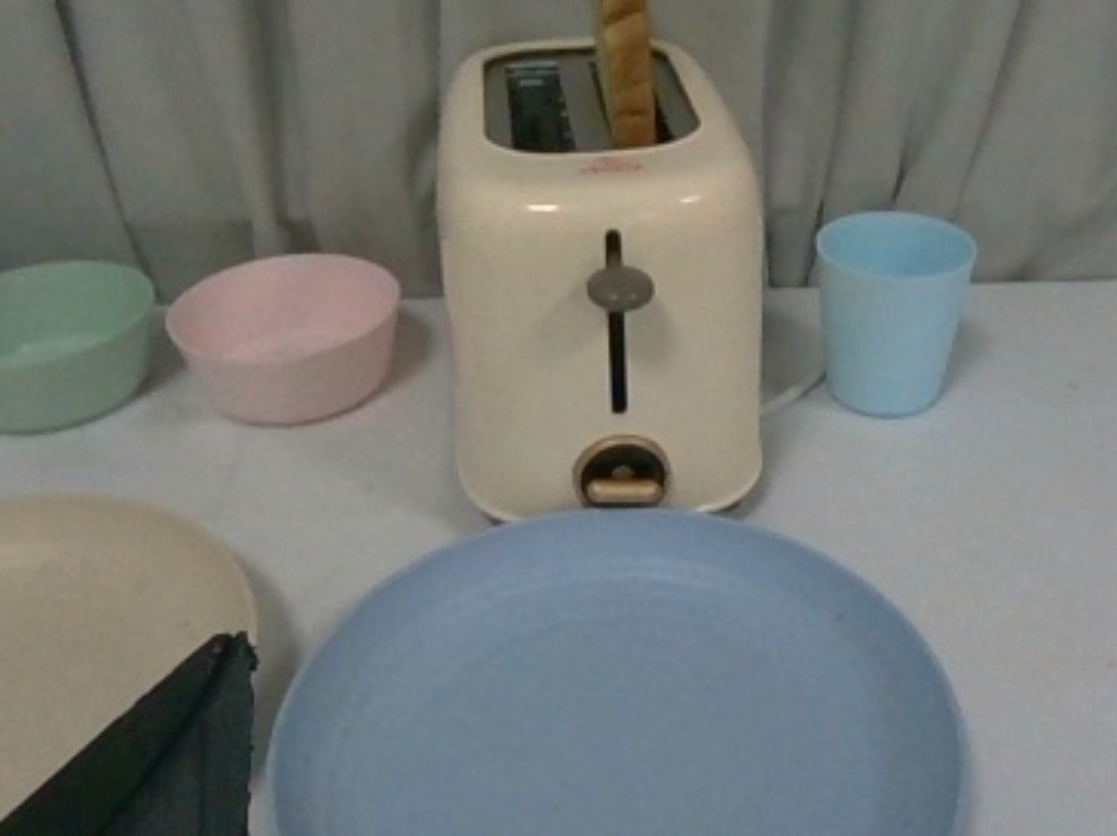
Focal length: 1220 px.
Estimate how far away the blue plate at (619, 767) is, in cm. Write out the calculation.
Real size ≈ 21.9 cm
Edges: (270, 782), (962, 782)
Apparent size = 962 - 270 = 692 px
Distance from the camera = focal length · real size / apparent size = 1220 · 21.9 / 692 = 38.6 cm
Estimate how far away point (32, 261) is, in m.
0.698
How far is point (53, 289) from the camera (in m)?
0.669
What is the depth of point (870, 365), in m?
0.592
